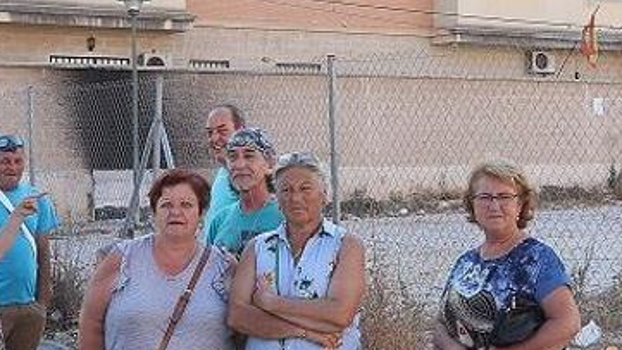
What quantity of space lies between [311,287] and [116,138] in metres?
23.2

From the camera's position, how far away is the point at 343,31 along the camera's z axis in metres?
35.5

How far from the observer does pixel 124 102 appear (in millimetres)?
28309

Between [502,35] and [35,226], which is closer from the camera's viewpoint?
[35,226]

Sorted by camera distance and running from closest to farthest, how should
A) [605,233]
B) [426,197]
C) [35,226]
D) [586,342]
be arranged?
1. [35,226]
2. [586,342]
3. [605,233]
4. [426,197]

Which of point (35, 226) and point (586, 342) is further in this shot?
point (586, 342)

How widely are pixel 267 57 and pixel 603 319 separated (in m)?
24.2

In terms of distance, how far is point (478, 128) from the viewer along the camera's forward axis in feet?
93.2

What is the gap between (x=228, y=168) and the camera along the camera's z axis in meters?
5.96

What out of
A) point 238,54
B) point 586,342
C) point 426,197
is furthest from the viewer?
point 238,54

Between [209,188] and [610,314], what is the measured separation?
6.24 meters

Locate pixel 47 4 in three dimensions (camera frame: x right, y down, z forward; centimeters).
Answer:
(-562, -363, 3153)

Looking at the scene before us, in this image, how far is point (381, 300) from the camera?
29.1ft

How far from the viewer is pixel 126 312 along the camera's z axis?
4.91m

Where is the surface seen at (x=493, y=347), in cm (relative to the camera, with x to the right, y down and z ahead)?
(62, 59, 481)

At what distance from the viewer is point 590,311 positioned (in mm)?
10814

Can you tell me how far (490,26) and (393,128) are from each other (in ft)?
26.9

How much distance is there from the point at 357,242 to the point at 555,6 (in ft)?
108

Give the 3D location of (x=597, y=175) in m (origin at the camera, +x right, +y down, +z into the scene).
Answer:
(5.25, -0.01, 26.00)

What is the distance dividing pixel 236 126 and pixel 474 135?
73.1ft

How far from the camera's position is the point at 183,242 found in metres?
5.01

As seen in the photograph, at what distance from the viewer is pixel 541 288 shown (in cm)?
481
